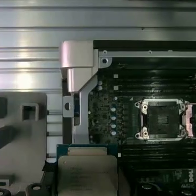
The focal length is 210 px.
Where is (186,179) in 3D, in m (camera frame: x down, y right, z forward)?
(0.147, 0.159, 0.402)

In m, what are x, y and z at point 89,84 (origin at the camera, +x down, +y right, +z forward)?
(-0.015, -0.010, 0.243)

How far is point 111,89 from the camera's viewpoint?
380 mm

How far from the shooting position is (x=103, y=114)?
38.1 centimetres

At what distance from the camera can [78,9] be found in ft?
1.310

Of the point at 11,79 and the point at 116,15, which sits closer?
the point at 11,79

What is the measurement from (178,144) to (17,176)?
297 millimetres

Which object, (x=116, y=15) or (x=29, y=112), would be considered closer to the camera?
(x=29, y=112)

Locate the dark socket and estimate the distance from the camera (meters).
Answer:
(162, 118), 0.394 meters

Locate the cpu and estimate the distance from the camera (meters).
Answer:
[87, 180], 0.152 meters

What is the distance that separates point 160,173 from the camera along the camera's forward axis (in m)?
0.394

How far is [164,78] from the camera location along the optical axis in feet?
1.302

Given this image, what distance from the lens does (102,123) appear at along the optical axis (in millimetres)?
381

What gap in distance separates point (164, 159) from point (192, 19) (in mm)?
278

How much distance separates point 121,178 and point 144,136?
0.840ft

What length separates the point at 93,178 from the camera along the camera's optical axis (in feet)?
0.501

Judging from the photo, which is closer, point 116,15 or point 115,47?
point 115,47

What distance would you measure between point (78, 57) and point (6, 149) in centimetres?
24.5

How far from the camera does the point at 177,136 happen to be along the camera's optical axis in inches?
15.68
